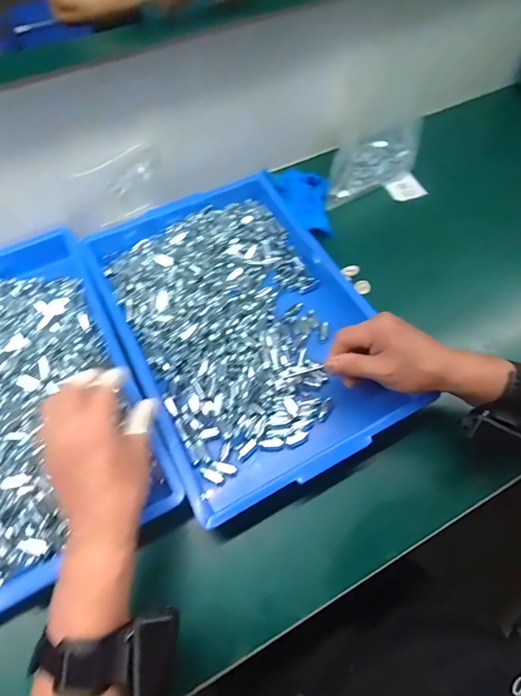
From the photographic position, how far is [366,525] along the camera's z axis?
445mm

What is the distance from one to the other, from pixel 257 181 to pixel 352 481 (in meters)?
0.444

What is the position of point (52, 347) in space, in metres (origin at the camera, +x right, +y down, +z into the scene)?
(-0.250, -0.001, 0.497)

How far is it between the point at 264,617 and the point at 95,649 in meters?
0.165

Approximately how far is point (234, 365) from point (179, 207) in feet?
0.883

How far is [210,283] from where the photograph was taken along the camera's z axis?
21.37 inches

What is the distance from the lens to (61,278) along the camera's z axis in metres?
0.578

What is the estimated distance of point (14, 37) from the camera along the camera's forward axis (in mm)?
1923

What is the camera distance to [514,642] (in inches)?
19.39

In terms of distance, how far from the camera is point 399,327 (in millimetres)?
409

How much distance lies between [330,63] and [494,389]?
0.957 meters

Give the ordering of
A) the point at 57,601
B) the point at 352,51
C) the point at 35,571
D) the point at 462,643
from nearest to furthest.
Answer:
1. the point at 57,601
2. the point at 35,571
3. the point at 462,643
4. the point at 352,51

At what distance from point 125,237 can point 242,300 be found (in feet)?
0.681

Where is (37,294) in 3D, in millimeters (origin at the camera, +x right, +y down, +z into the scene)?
(-294, -70, 545)

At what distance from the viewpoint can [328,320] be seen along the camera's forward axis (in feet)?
1.820

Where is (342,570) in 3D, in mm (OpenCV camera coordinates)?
(83, 225, 420)

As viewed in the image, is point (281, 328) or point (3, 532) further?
point (281, 328)

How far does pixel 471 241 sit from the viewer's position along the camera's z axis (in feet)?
3.461

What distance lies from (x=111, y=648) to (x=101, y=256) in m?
0.459

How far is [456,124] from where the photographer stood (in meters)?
0.808

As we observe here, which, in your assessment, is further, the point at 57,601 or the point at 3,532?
the point at 3,532

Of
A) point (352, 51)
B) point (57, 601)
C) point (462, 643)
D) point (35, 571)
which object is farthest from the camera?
point (352, 51)

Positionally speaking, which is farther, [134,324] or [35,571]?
[134,324]
